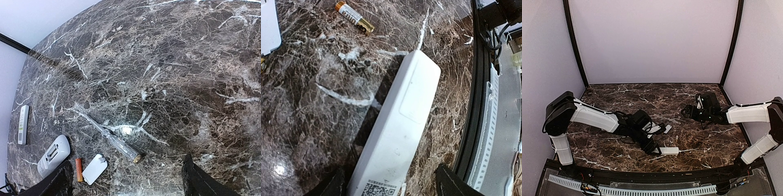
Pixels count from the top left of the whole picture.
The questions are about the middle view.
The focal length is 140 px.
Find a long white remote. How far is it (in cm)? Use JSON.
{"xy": [399, 122], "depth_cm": 9.9}
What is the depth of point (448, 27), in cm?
18.6
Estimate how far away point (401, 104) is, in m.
0.101
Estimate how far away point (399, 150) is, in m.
0.097
